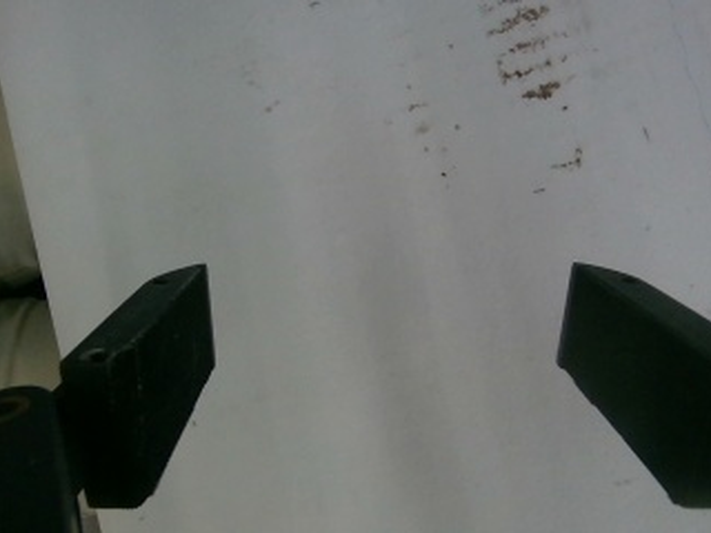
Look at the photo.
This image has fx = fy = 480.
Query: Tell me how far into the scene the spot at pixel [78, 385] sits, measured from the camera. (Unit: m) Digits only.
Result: 0.066
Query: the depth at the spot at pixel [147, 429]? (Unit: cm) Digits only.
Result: 7.4
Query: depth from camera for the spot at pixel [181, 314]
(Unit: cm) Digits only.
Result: 8.8
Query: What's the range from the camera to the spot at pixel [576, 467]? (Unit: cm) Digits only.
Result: 20.2
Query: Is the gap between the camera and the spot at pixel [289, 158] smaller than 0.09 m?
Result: No.
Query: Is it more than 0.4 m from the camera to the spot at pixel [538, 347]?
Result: No.
